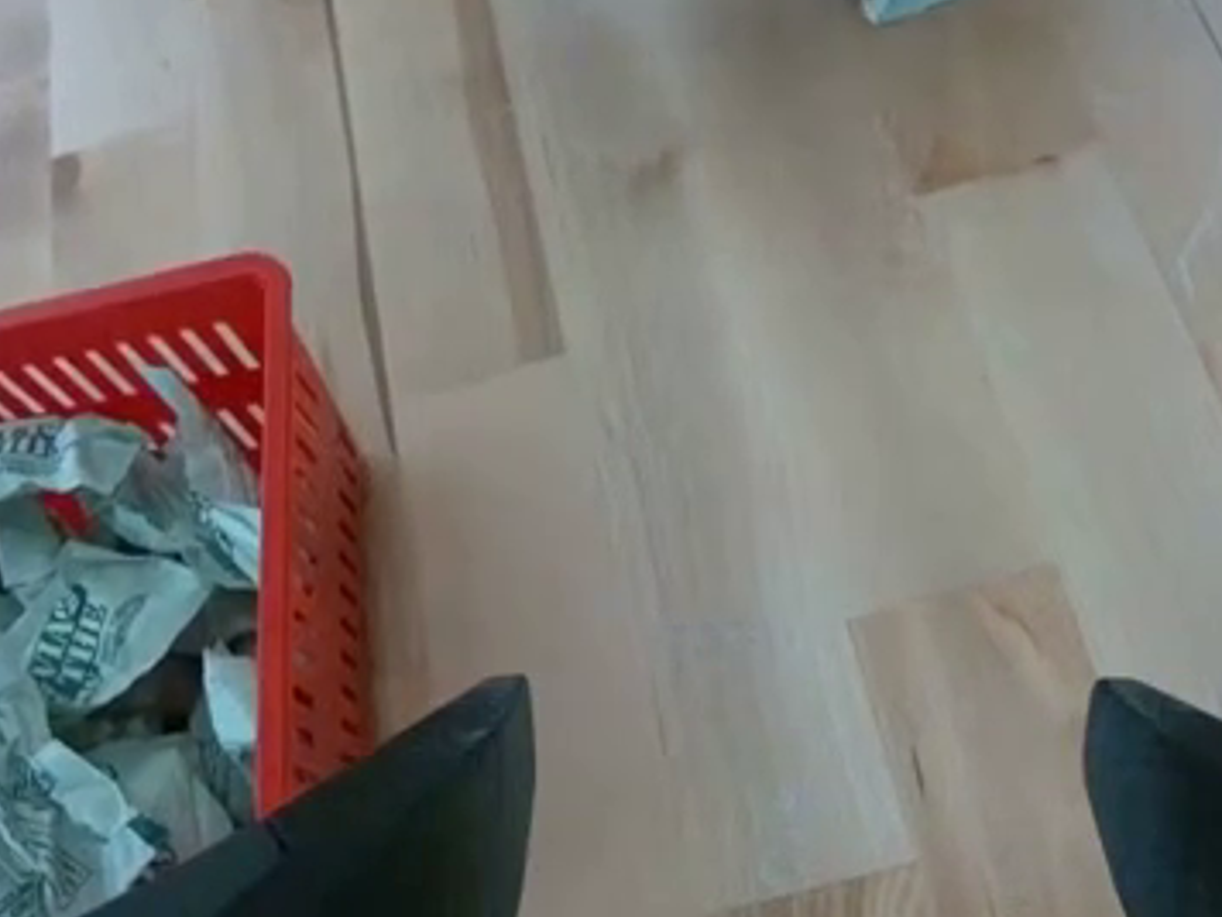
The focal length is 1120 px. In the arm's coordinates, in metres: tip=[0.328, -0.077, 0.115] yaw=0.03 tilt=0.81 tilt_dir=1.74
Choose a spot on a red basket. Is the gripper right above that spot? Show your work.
Red basket: pixel (29, 362)
Where the gripper would land: (859, 886)
Offset right in the picture ≈ -0.159 m
Offset up in the picture ≈ 0.098 m
Picture right, in the arm's axes = (cos(yaw), sin(yaw)) = (cos(0.03), sin(0.03)) = (1.000, 0.030)
Picture up, in the arm's axes = (-sin(yaw), cos(yaw)) = (-0.030, 1.000)
Move = offset right * picture right + offset up * picture up = -0.159 * (1.000, 0.030) + 0.098 * (-0.030, 1.000) = (-0.162, 0.093) m
Goal = tip + move = (0.328, -0.077) + (-0.162, 0.093) = (0.166, 0.016) m
Length of the move = sqrt((-0.162)^2 + 0.093^2) = 0.187 m
Lined up (within 0.02 m)? 0.187 >= 0.02, so no
